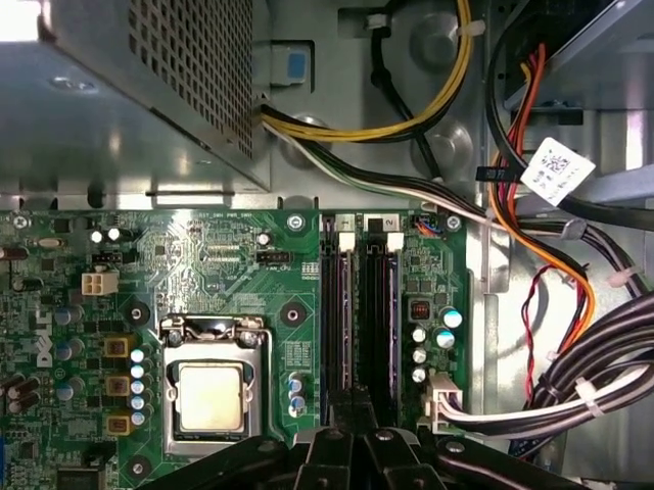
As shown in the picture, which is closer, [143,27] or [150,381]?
[143,27]

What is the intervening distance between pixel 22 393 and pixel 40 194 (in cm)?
9.4

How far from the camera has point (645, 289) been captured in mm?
138

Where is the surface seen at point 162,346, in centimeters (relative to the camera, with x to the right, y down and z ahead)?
(-7.5, 4.5, 18.7)

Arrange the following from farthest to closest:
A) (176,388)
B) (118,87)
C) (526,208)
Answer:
(176,388)
(526,208)
(118,87)

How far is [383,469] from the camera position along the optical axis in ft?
0.292

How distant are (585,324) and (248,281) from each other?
15.1cm

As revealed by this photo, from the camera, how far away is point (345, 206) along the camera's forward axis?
192 mm

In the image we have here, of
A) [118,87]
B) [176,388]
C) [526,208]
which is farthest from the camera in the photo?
[176,388]

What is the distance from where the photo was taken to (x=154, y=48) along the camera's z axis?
0.076 metres

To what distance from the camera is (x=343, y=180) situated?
0.602ft

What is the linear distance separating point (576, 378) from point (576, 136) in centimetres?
11.8

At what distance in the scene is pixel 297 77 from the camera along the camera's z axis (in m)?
0.198

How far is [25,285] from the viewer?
0.190m

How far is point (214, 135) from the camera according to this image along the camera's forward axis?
4.41 inches

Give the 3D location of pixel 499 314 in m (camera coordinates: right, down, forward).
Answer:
(0.082, 0.031, 0.191)

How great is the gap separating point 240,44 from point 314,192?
0.244 ft

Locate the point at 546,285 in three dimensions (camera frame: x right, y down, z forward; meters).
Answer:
(0.108, 0.018, 0.197)

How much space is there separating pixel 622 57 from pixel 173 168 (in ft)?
0.508

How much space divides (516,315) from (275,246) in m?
0.119

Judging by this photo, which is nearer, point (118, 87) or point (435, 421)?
point (118, 87)

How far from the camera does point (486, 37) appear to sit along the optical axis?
0.610 feet

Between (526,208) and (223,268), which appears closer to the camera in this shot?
(526,208)
